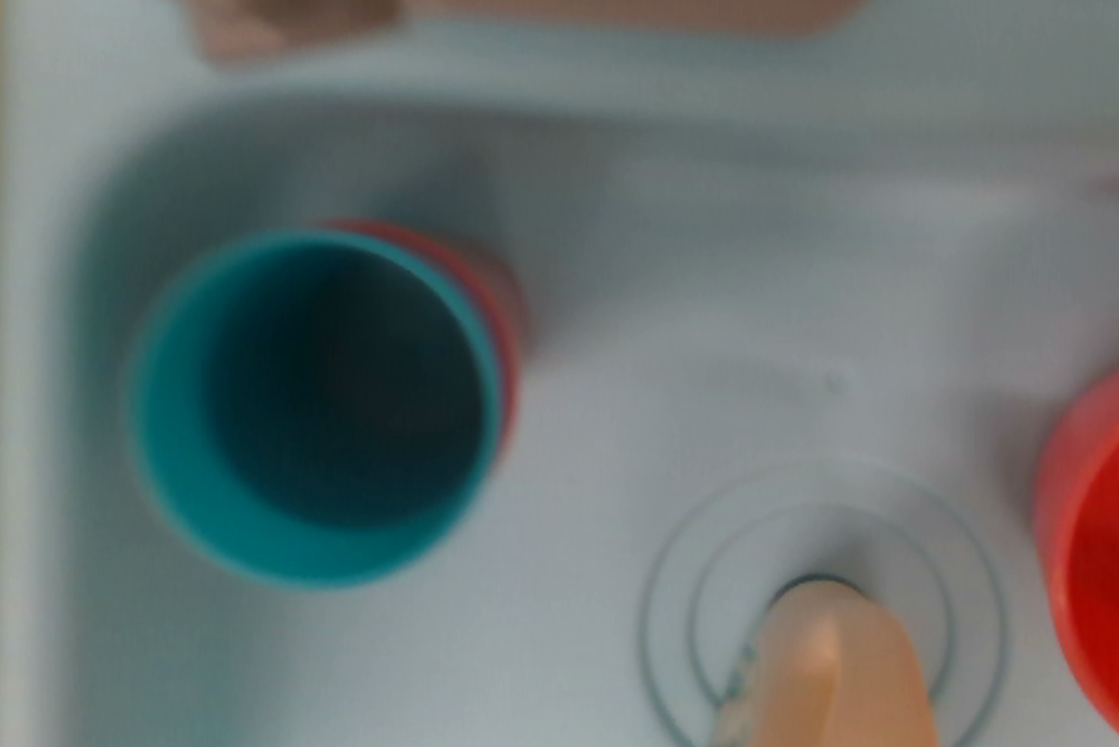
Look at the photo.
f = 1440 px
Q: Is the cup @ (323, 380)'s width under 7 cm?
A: yes
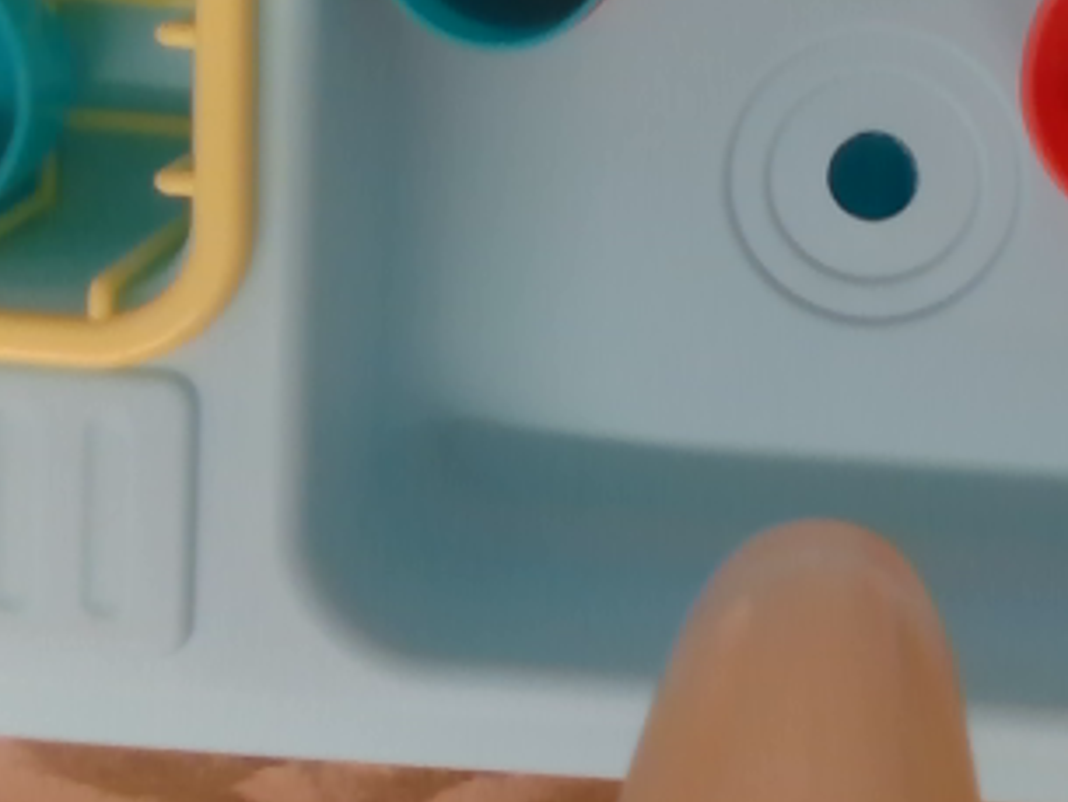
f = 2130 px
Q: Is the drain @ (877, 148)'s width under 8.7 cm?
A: yes
